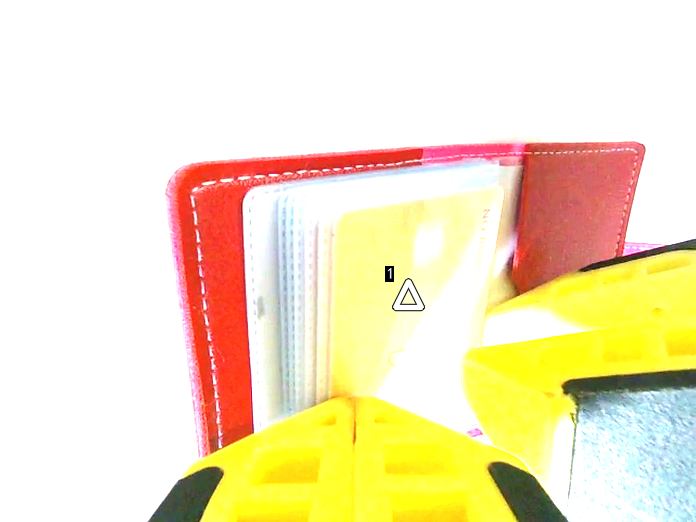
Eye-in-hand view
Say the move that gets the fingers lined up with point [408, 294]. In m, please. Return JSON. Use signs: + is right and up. {"right_m": 0.011, "up_m": 0.025}
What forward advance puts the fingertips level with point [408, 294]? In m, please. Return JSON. {"answer_m": 0.012}
